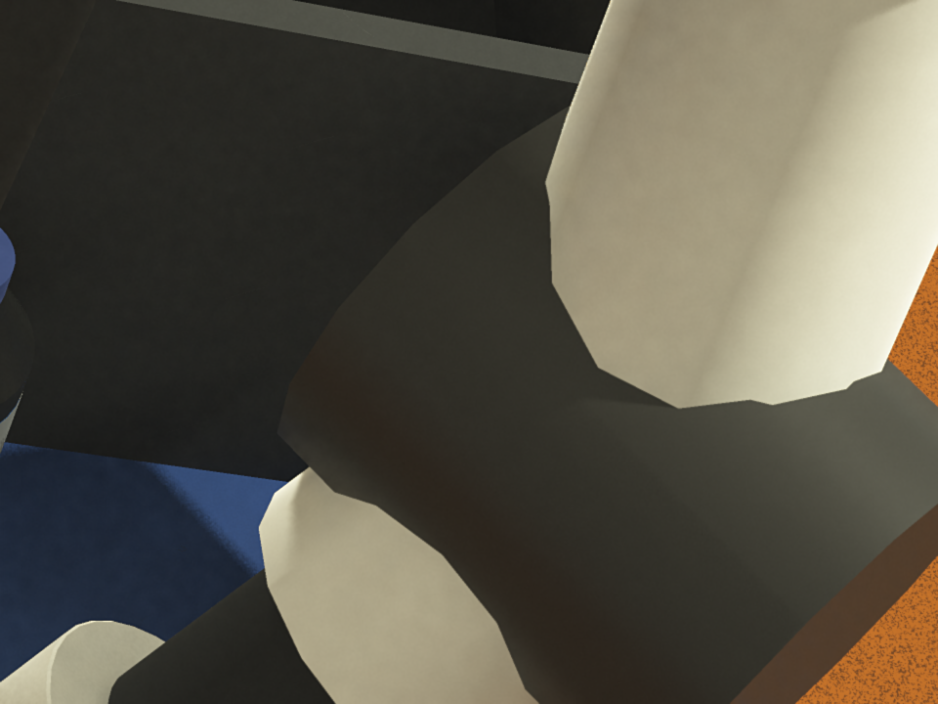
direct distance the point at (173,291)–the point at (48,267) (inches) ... 1.6
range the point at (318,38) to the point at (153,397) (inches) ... 7.2
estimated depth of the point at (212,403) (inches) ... 41.9
